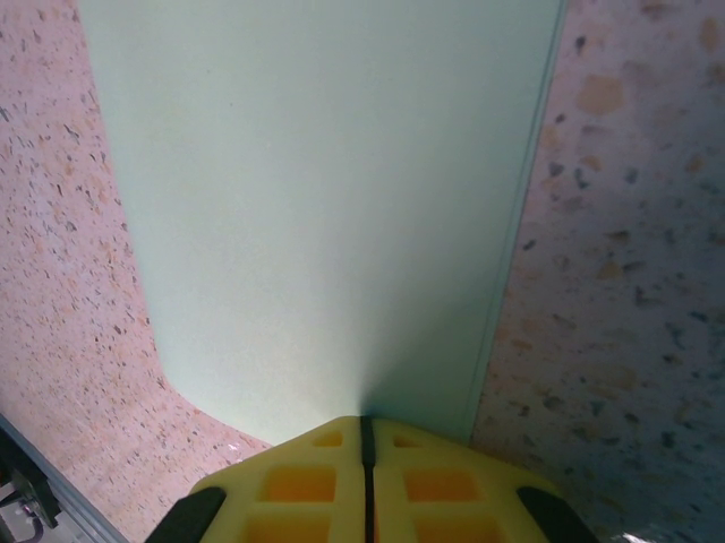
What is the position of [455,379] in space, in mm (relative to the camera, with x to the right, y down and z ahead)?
(15, 17, 75)

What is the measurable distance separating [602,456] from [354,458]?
0.037 metres

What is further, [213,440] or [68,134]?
[213,440]

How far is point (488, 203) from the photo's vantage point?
2.35 inches

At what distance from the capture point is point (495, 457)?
7.7 cm

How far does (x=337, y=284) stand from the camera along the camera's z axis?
0.081 metres

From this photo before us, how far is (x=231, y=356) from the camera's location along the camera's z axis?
0.113m

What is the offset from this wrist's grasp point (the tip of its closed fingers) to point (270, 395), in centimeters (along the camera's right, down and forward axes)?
(-2.5, -0.5, 1.7)

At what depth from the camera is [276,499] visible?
0.070 metres

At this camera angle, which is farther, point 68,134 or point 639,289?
point 68,134

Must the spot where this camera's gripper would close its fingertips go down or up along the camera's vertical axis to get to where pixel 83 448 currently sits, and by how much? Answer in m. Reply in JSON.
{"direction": "down", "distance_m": 0.062}

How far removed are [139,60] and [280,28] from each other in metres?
0.039

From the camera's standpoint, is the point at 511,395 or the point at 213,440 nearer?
the point at 511,395

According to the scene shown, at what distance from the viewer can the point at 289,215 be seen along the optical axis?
3.20 inches

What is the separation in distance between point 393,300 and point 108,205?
9.0 centimetres

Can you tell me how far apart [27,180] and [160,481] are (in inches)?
5.14

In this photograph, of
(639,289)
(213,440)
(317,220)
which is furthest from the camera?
(213,440)

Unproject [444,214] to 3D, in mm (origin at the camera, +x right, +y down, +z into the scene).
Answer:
(12, -9, 64)

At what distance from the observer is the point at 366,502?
0.063 m

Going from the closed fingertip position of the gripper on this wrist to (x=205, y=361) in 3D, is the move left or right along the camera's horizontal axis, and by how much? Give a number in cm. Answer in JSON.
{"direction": "left", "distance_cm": 4.5}

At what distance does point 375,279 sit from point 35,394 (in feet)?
0.916

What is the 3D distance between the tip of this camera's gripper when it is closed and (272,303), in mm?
36

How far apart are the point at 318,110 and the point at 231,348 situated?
0.218 ft

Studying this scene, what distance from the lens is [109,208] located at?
0.120m

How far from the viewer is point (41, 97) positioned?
0.386 ft

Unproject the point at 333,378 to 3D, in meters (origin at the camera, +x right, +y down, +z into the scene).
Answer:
(-0.006, 0.021, 0.093)

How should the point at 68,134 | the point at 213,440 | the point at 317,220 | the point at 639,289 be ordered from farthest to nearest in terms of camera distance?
the point at 213,440
the point at 68,134
the point at 317,220
the point at 639,289
